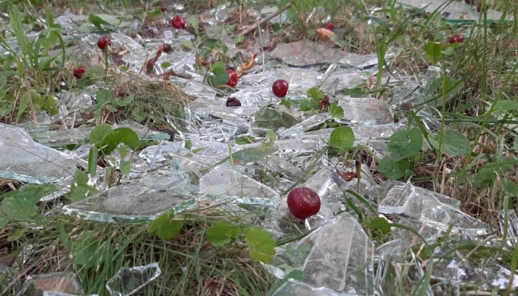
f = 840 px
- The red berry at (303, 202) width?
- 19 millimeters
